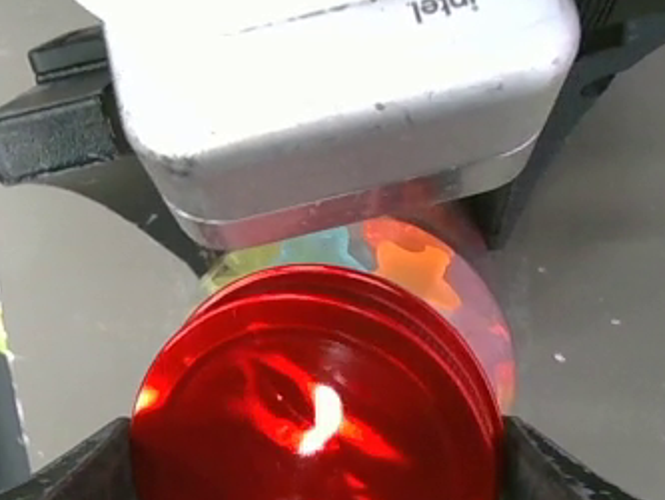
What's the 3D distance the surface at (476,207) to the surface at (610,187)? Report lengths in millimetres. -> It's about 42 millimetres.
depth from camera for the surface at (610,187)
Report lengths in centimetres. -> Maybe 23.9 centimetres.
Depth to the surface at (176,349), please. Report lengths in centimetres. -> The surface at (176,349) sits about 13.0 centimetres away.
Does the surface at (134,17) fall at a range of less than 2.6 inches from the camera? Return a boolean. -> false
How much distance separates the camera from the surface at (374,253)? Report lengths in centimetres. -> I'd say 17.8 centimetres.
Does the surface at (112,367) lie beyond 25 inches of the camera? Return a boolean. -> false
